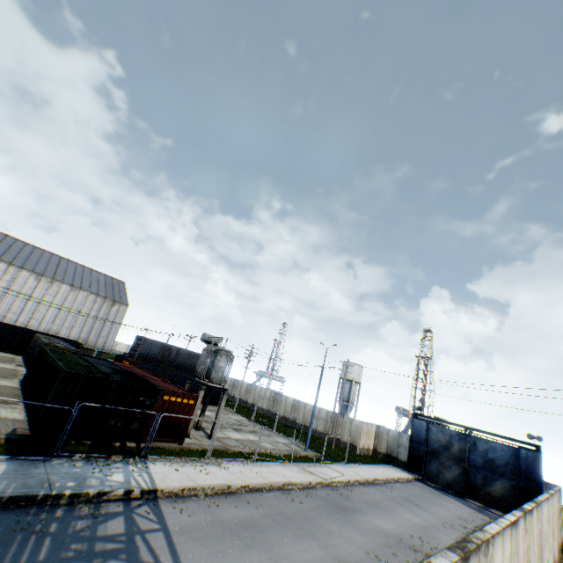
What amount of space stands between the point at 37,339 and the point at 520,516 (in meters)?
41.5

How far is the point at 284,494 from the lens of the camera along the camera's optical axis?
49.5 feet

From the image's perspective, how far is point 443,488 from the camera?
28.1 metres

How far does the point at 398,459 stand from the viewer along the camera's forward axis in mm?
32062

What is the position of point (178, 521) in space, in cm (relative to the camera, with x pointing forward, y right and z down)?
(998, -367, 850)

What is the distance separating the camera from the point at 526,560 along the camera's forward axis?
8.96m

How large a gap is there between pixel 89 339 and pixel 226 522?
167 ft

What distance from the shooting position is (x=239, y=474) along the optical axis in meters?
15.6

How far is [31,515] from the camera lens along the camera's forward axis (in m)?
8.20

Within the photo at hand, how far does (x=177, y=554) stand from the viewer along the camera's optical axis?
8312mm

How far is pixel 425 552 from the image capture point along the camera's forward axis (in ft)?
42.9

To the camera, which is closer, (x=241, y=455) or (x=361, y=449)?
(x=241, y=455)

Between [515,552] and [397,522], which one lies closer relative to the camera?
[515,552]

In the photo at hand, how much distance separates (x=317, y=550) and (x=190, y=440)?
38.0 feet

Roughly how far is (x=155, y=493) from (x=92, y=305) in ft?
166

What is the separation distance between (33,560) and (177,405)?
36.2 ft

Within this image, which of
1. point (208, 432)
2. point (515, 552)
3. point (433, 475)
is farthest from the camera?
point (433, 475)

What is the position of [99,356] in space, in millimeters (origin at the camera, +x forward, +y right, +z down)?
(50875, -32830, 13593)

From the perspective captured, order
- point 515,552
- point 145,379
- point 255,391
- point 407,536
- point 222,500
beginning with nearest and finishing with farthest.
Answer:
point 515,552, point 222,500, point 407,536, point 145,379, point 255,391

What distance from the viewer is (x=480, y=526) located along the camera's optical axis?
19266mm

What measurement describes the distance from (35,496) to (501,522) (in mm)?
13510

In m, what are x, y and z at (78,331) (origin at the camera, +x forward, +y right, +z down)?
(49.34, -35.54, 8.71)

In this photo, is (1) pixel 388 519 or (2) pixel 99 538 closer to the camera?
(2) pixel 99 538
